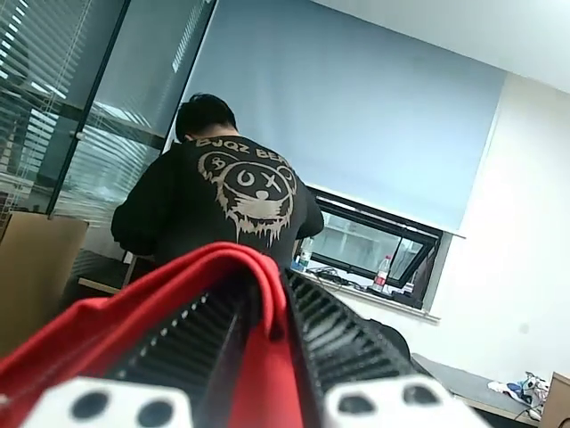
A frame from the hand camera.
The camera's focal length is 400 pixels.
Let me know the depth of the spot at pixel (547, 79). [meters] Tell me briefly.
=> The depth is 2.22 m.
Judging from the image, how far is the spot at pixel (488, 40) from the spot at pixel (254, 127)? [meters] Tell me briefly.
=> Somewhere around 1.29 m.
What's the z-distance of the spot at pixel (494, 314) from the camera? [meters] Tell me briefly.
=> It's roughly 2.35 m from the lens.
